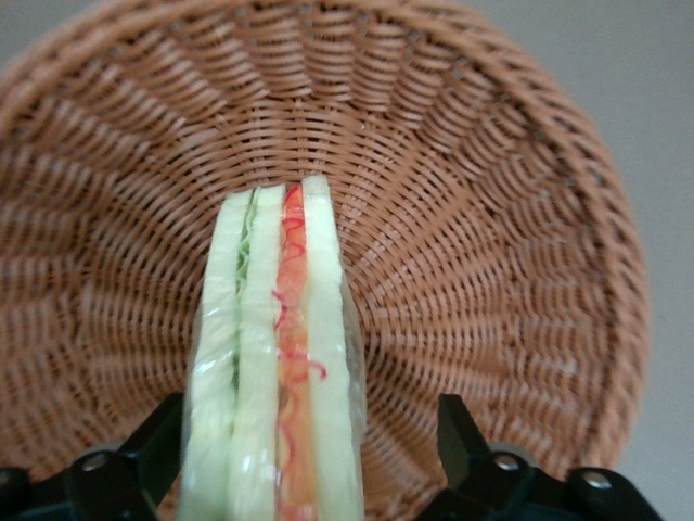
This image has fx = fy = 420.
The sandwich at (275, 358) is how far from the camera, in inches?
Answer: 5.2 in
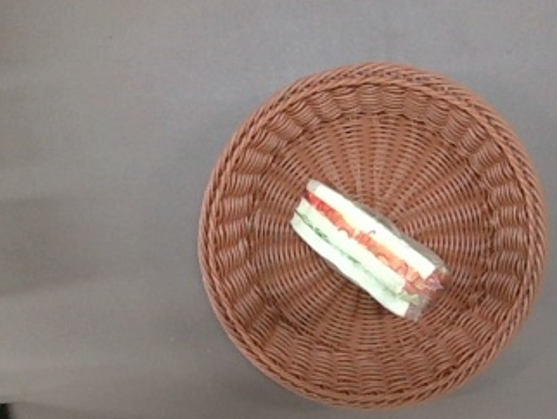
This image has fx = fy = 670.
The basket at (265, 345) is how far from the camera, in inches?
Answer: 23.3 in
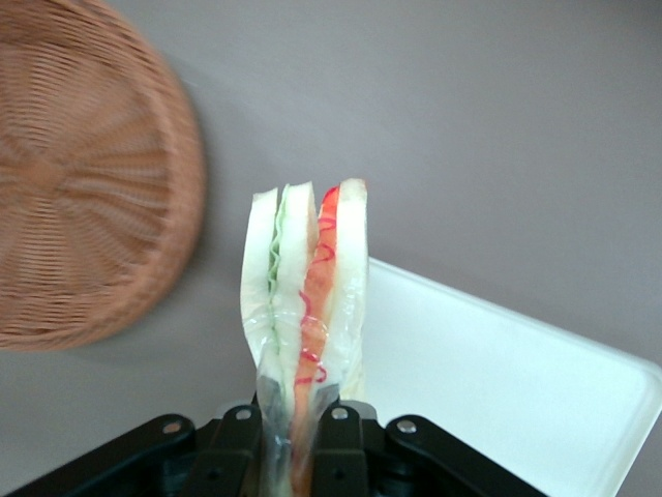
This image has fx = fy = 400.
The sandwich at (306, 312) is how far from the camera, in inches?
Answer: 5.8 in
